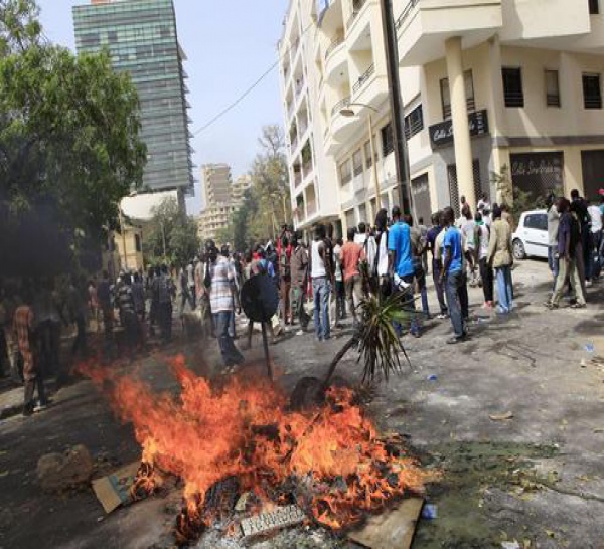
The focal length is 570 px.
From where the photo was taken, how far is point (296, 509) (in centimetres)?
368

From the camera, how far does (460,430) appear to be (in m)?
4.86

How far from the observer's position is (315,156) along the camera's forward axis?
38594 millimetres

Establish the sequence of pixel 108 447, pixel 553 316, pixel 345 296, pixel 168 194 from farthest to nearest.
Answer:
pixel 168 194 > pixel 345 296 > pixel 553 316 > pixel 108 447

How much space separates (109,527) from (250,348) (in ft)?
20.5

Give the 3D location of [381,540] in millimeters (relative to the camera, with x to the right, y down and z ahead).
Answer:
(456, 1537, 3297)

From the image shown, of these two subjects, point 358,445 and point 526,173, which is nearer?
point 358,445

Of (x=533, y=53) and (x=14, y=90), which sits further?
(x=533, y=53)

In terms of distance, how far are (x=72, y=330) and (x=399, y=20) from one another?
47.2 ft

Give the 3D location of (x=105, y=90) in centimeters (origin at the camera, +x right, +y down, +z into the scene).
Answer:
(-421, -393, 1222)

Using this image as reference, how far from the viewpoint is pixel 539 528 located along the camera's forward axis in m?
3.25

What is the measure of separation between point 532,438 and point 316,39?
114ft

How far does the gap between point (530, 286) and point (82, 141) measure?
955 centimetres

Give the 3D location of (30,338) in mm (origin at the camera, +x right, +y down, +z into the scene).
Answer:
(-3770, 888, 7938)

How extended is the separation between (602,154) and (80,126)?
17109mm

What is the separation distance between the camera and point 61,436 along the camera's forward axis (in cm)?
645

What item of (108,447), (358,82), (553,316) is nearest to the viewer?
(108,447)

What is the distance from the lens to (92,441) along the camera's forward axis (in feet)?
19.7

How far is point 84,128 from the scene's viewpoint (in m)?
11.6

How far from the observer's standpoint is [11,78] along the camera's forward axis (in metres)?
10.7

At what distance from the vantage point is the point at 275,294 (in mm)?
6758

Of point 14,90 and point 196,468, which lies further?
point 14,90

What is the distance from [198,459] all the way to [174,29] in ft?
59.1
